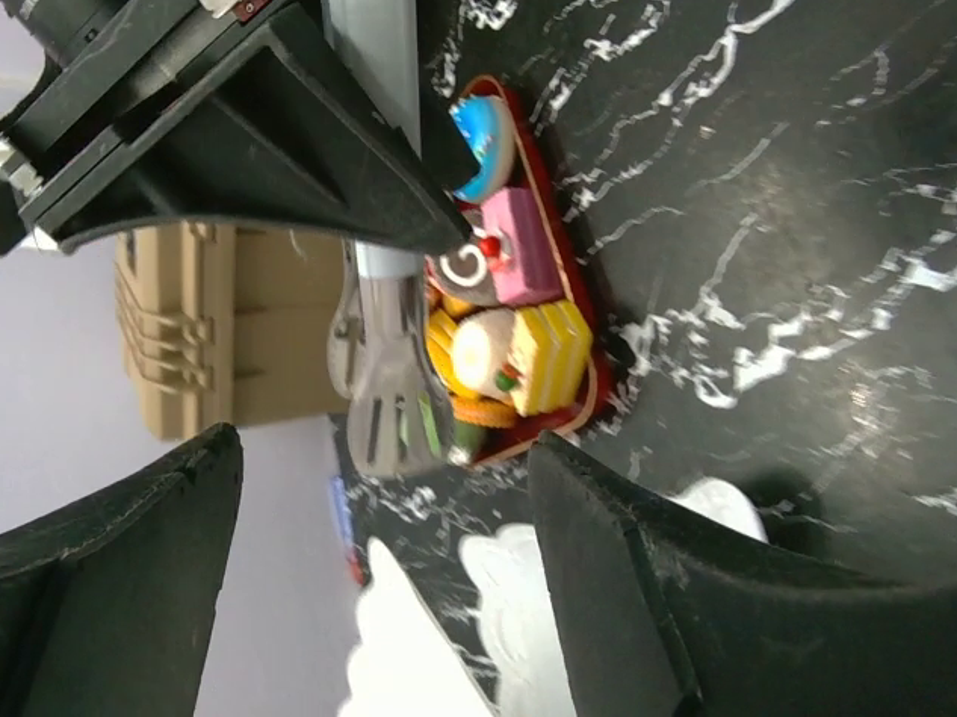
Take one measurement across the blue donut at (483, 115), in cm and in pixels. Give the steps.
Physical size ≈ 6.4 cm
Edge pixels: (481, 96), (487, 198)
Size in the image = √((487 − 481)² + (198 − 96)²) = 102 px
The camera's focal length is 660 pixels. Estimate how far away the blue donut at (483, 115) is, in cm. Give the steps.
Depth = focal length × physical size ÷ size in the image = 660 × 6.4 ÷ 102 = 41.4 cm
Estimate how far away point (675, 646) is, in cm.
7.2
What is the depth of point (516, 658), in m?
0.445
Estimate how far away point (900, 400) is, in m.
0.245
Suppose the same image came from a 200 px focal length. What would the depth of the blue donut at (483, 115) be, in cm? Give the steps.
Depth = focal length × physical size ÷ size in the image = 200 × 6.4 ÷ 102 = 12.5 cm
